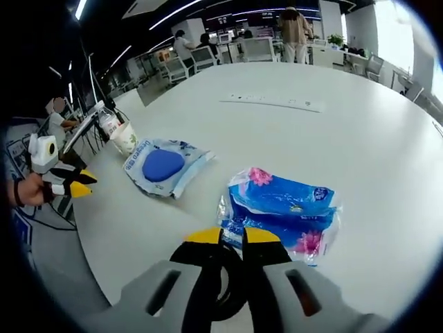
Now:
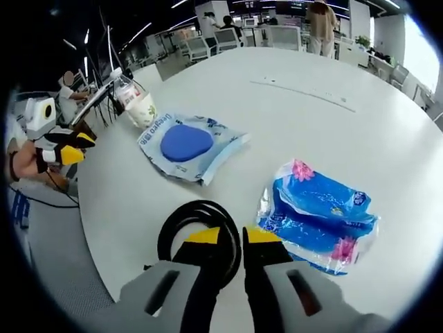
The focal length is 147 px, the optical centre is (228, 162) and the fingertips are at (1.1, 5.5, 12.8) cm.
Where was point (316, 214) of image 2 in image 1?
[271, 213]
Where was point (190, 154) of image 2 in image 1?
[166, 174]
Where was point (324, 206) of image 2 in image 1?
[281, 205]
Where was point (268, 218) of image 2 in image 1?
[230, 220]
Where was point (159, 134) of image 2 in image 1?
[141, 160]
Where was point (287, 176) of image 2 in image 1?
[245, 183]
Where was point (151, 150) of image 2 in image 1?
[135, 173]
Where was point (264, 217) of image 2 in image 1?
[225, 219]
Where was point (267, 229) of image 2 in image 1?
[230, 229]
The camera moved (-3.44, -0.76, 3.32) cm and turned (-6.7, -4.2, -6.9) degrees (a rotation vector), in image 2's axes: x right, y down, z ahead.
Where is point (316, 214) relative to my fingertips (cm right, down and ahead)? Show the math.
In image 1: (271, 213)
Lens distortion: too large to triangulate
Depth ≈ 11.7 cm
Right of the camera ≈ 8.5 cm
Down from the camera ≈ 5.1 cm
Offset = (right, down, depth) - fingertips = (8.5, 5.1, 11.7) - (1.1, 5.5, 12.8) = (7.4, -0.4, -1.1) cm
Between the fingers? no
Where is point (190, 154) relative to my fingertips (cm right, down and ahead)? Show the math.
In image 1: (166, 174)
Lens distortion: too large to triangulate
Depth ≈ 21.9 cm
Right of the camera = (x - centre x) × depth / focal length = (190 - 228) × 21.9 / 147 = -5.7 cm
Down from the camera = (y - centre y) × depth / focal length = (154 - 162) × 21.9 / 147 = -1.2 cm
Offset = (right, down, depth) - fingertips = (-5.7, -1.2, 21.9) - (1.1, 5.5, 12.8) = (-6.8, -6.7, 9.1) cm
Between the fingers? no
